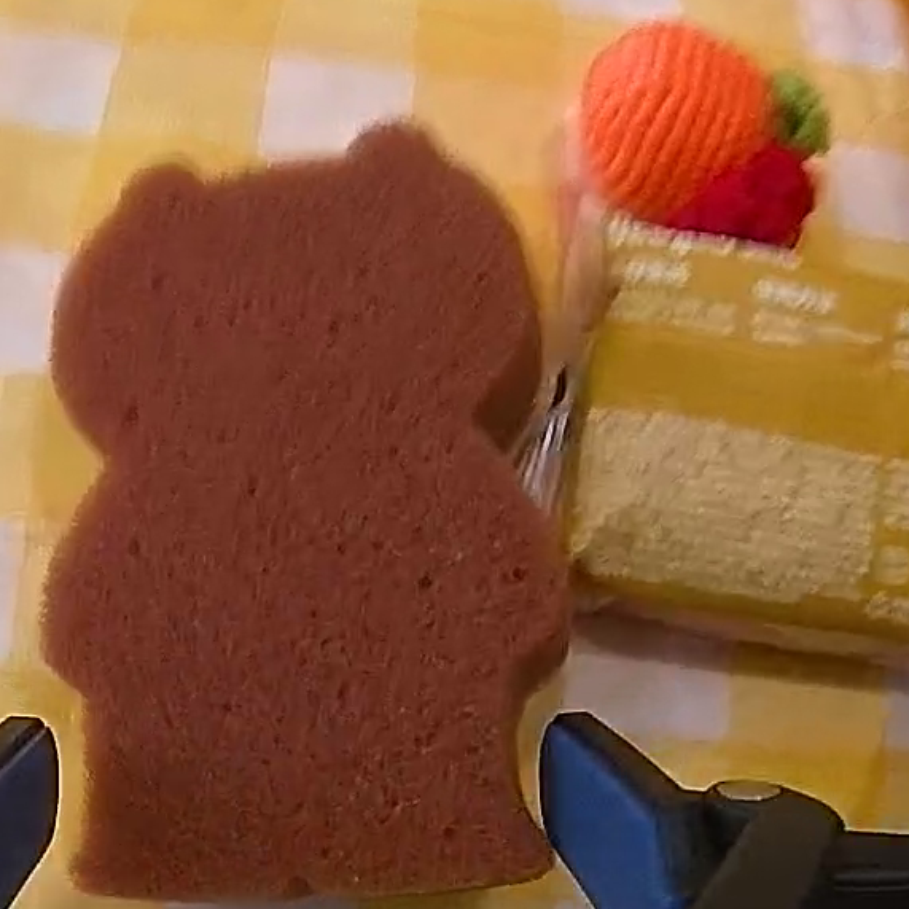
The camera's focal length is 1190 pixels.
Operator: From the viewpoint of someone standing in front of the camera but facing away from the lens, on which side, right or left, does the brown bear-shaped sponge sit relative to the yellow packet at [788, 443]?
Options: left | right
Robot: left
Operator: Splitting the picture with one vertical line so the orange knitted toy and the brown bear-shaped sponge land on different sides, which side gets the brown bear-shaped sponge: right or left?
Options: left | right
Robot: left
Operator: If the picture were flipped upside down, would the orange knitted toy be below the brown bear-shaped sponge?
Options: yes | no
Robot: yes
